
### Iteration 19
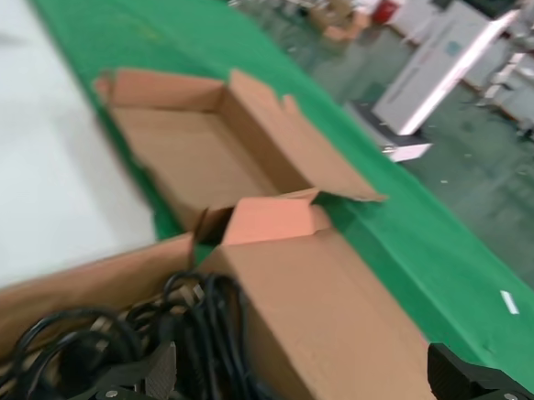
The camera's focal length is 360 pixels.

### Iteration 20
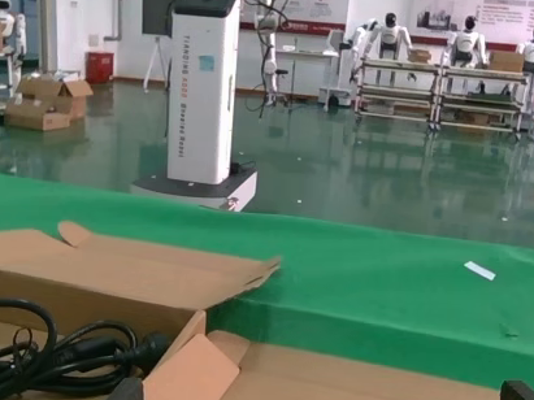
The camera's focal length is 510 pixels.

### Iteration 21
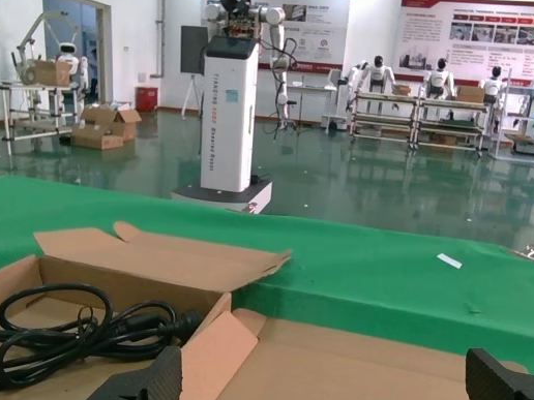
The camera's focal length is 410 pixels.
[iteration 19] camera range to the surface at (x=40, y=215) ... 337 mm
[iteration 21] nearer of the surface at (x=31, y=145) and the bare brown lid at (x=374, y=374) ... The bare brown lid at (x=374, y=374)
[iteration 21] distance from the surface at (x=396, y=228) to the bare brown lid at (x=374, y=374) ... 2725 mm
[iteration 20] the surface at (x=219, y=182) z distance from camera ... 2698 mm
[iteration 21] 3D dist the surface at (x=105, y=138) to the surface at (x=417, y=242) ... 4727 mm
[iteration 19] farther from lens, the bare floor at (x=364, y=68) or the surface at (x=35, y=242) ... The bare floor at (x=364, y=68)
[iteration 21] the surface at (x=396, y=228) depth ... 2978 mm
